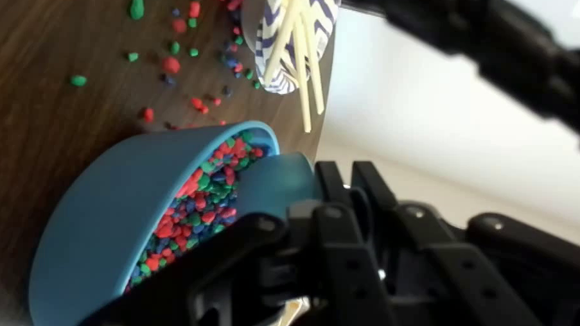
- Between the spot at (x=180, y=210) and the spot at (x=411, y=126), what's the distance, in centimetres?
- Best guess: 173.7 centimetres.
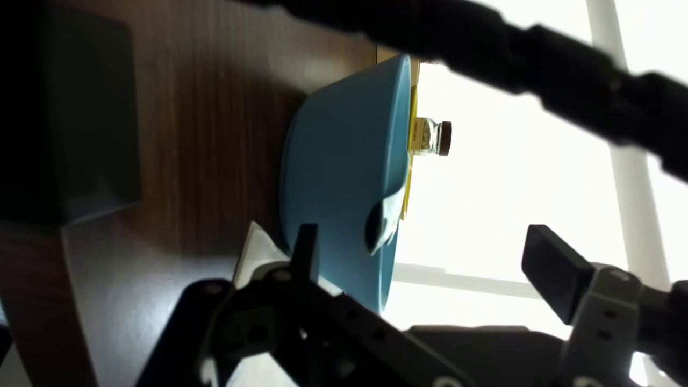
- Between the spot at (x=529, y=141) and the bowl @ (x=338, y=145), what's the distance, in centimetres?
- Best guess: 108.2 centimetres.
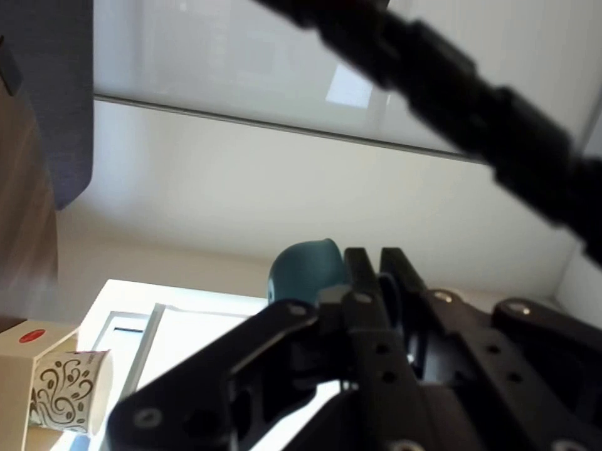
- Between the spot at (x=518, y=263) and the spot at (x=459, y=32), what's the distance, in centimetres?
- Best guess: 102.7 centimetres.
